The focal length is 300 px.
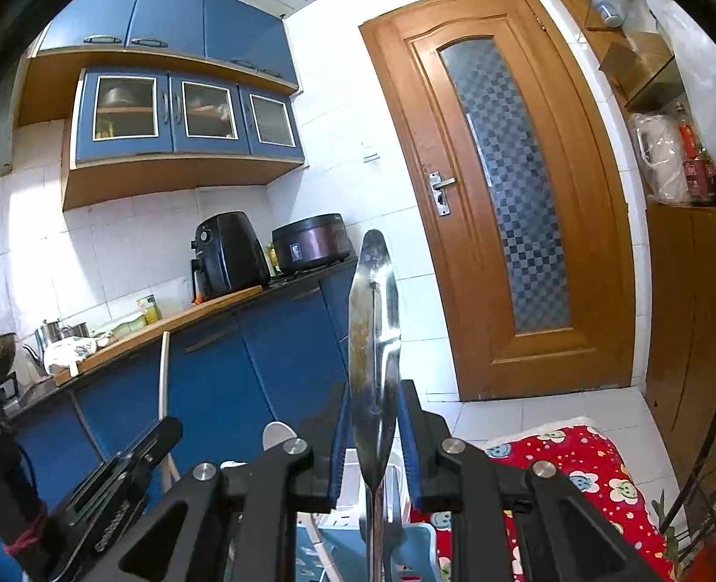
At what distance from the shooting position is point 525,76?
0.843 meters

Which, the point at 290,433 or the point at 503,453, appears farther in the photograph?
the point at 503,453

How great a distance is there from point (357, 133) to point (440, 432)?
1408 mm

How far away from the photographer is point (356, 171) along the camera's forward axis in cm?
131.8

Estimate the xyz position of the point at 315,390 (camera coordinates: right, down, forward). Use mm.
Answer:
(-142, 325, 949)

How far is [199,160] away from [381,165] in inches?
29.83

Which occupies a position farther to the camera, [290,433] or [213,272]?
[213,272]

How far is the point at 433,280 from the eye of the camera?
1286 millimetres

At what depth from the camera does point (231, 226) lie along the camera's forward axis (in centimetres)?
95.9

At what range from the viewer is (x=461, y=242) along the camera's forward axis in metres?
1.161

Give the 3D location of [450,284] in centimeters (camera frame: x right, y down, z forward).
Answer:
(38.5, -3.1, 122.6)

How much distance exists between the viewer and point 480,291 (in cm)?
117.0

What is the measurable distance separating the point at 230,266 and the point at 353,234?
64.7 centimetres

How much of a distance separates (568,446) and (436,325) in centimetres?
108.9

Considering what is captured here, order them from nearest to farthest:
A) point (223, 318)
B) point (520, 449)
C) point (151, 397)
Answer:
point (520, 449) → point (151, 397) → point (223, 318)

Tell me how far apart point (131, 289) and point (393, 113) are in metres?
1.263

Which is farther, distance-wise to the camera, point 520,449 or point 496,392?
point 496,392

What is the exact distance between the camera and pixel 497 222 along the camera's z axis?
1.075 metres

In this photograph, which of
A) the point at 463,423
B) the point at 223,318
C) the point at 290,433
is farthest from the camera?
the point at 463,423

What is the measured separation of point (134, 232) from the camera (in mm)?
924

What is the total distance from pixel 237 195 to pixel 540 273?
1.435 meters

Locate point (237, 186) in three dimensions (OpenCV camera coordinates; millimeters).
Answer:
(-617, -540, 1401)

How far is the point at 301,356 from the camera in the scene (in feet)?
3.025
